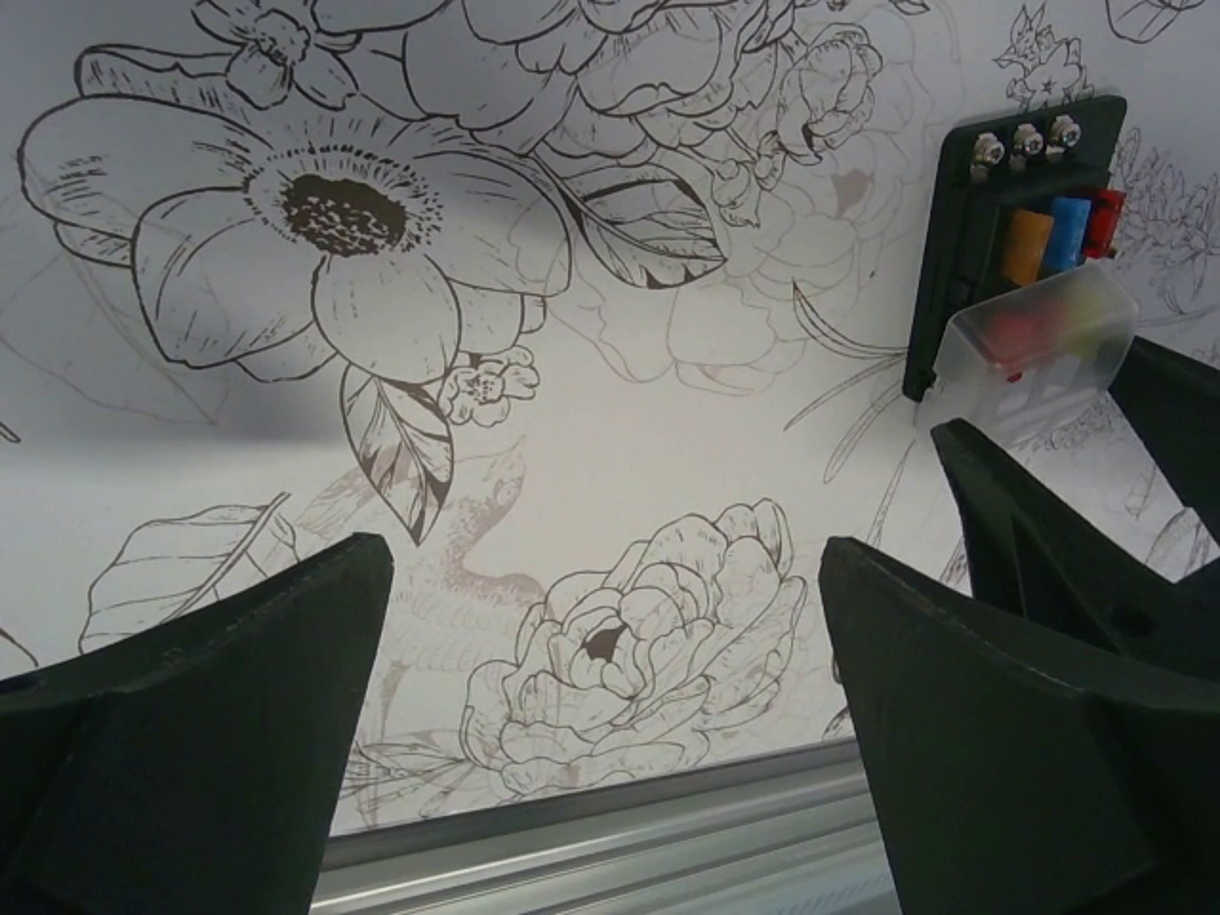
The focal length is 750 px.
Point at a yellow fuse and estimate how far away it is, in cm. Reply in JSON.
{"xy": [1026, 239], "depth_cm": 20.5}
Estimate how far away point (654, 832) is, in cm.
32.0
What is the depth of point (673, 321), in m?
0.194
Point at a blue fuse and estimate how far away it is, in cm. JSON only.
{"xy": [1070, 210], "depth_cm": 20.2}
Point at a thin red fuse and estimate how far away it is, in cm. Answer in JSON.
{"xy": [1108, 201], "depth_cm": 20.9}
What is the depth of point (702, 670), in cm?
27.8
